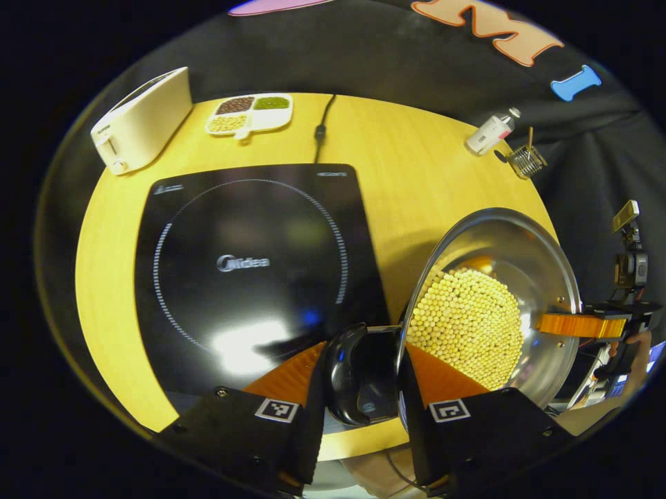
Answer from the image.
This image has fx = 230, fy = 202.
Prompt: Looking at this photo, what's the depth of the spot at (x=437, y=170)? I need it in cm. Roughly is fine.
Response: 36cm

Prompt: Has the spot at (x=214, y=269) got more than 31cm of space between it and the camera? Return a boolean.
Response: false

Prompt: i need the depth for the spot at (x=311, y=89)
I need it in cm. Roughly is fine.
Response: 38cm

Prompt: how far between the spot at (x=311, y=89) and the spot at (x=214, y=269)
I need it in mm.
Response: 470mm

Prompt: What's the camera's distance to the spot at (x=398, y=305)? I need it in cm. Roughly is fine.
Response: 26cm

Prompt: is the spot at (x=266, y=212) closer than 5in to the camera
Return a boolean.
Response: false

